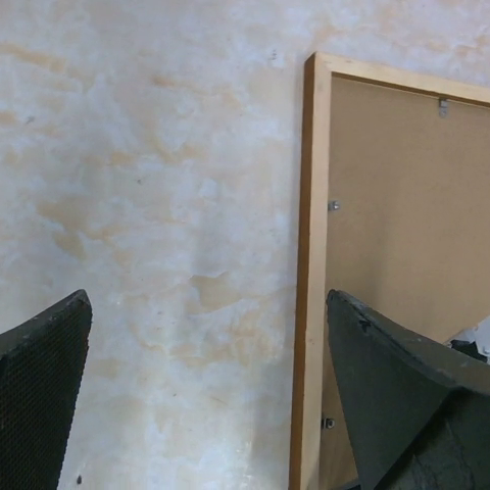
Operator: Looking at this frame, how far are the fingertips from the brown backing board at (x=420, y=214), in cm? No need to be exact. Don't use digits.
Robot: thirty-one centimetres
